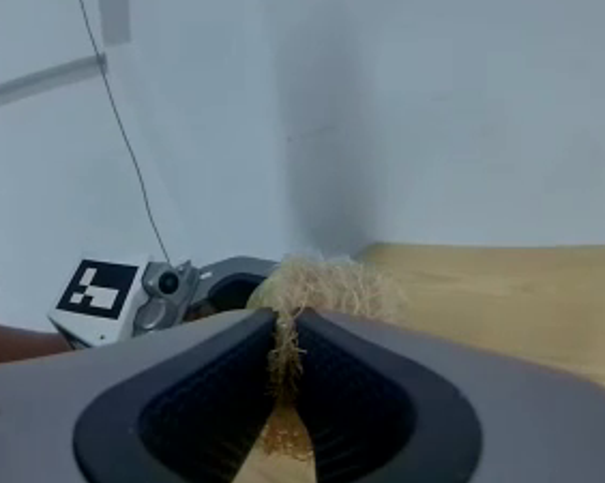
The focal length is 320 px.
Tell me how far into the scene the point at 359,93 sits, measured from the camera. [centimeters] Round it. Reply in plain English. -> The point at 359,93 appears at a camera distance of 48 centimeters.
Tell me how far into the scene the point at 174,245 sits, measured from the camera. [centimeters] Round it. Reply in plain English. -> The point at 174,245 lies at roughly 122 centimeters from the camera.
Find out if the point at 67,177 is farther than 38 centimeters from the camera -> Yes
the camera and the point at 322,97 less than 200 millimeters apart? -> No
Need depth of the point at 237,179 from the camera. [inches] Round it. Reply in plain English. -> Seen from the camera, the point at 237,179 lies at a depth of 34 inches.
